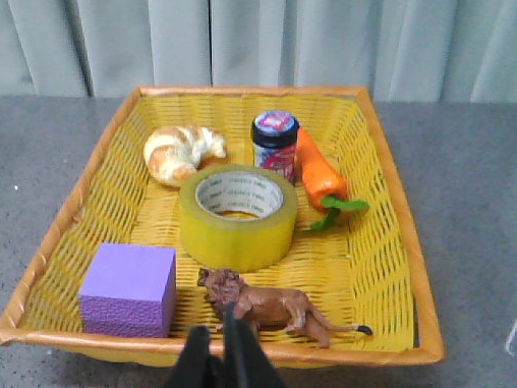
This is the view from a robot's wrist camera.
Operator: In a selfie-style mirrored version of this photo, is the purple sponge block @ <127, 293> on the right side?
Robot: Yes.
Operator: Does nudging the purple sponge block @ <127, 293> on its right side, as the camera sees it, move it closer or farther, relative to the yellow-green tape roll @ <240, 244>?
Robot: Farther.
